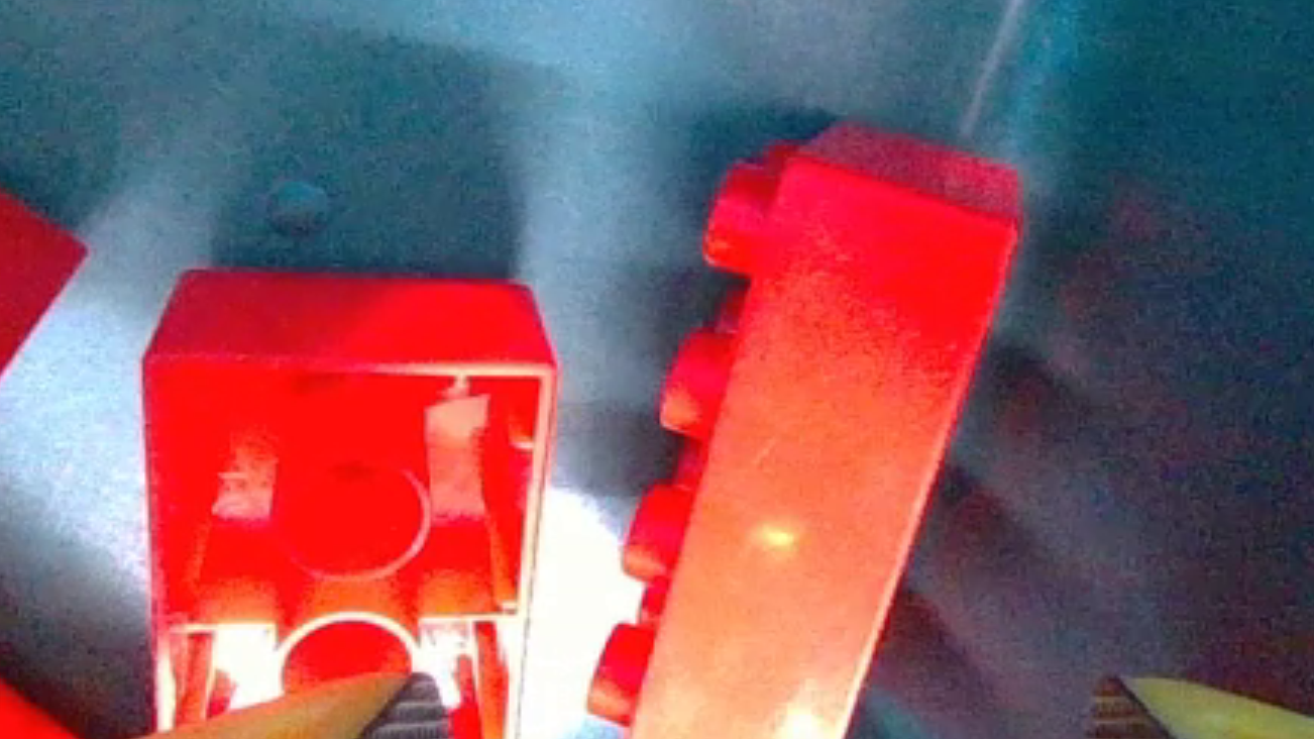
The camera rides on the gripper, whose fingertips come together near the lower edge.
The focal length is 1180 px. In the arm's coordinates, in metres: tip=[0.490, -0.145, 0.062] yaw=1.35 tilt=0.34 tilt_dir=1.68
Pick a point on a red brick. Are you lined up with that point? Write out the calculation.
Red brick: at (812, 486)
Where the gripper would land: (718, 632)
Gap right in the image ≈ 0.008 m
Gap up in the image ≈ 0.014 m
Image right, in the arm's axes = (cos(yaw), sin(yaw)) = (cos(1.35), sin(1.35)) = (0.219, 0.976)
Image up, in the arm's axes = (-sin(yaw), cos(yaw)) = (-0.976, 0.219)
Move = gap right × image right + gap up × image up = 0.008 × (0.219, 0.976) + 0.014 × (-0.976, 0.219) = (-0.012, 0.011) m
Target = tip + move = (0.490, -0.145) + (-0.012, 0.011) = (0.478, -0.134) m
Length of the move = √((-0.012)² + 0.011²) = 0.016 m
Lined up (within 0.02 m)? 0.016 < 0.02, so yes
